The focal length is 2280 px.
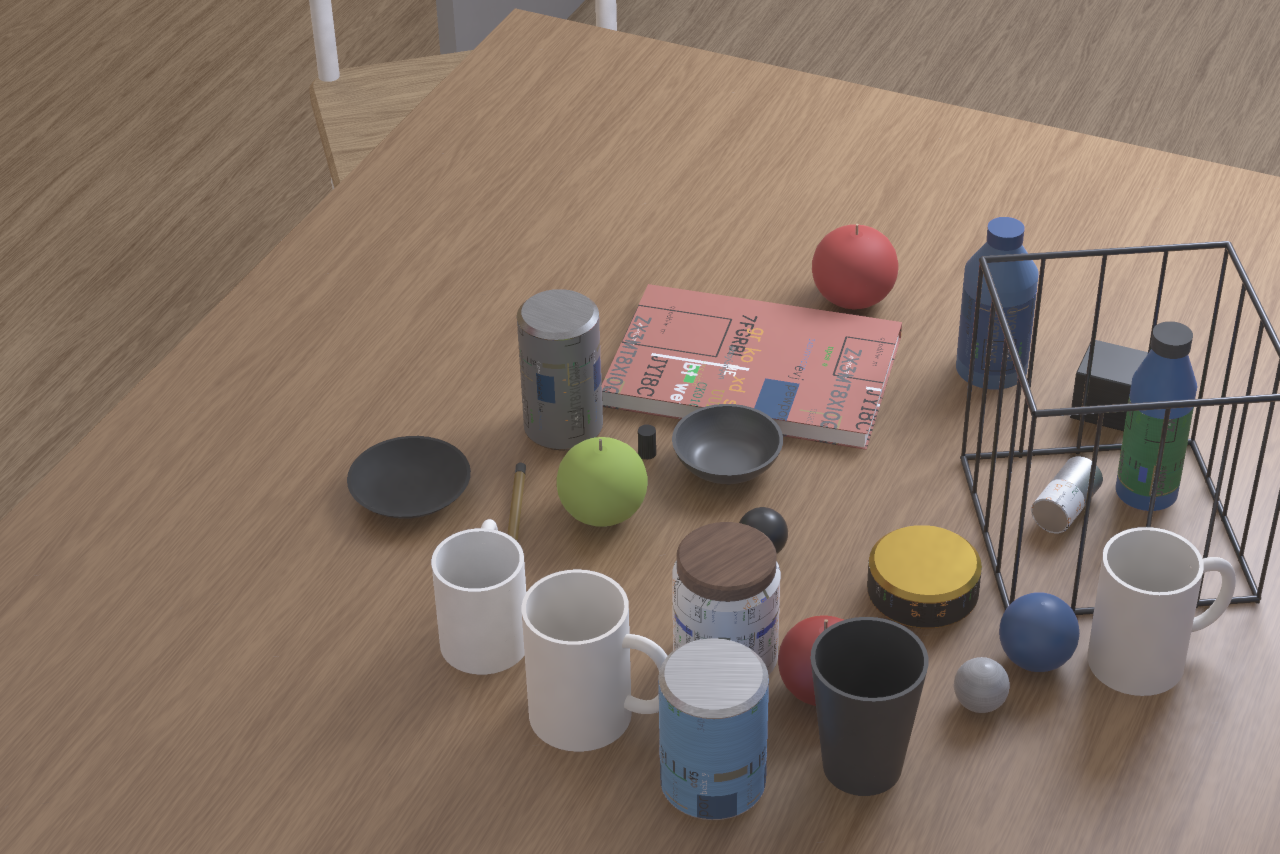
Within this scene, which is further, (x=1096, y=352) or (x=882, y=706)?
(x=1096, y=352)

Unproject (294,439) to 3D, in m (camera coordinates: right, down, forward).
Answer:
(-0.287, 0.010, 1.893)

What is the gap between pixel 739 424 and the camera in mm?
1875

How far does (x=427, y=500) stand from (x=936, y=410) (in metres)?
0.433

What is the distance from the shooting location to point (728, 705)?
4.930 feet

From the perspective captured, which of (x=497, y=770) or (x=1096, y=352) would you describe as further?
(x=1096, y=352)

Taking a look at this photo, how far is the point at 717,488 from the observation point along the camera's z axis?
1.836m

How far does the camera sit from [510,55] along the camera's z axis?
2366 mm

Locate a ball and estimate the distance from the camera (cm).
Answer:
(1039, 632), 163.5 cm

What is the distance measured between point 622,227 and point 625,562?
45.6 centimetres

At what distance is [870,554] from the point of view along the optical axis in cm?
172.7

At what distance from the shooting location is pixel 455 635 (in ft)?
5.453

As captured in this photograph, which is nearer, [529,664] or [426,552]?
[529,664]

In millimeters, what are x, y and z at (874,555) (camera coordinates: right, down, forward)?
(177, 97, 1721)

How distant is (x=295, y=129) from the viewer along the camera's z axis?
3.782 metres

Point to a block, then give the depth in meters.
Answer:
(1107, 381), 1.857 meters

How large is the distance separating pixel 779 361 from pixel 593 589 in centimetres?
39.3

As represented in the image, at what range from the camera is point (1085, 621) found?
171.2 centimetres

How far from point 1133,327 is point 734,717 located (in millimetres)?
673
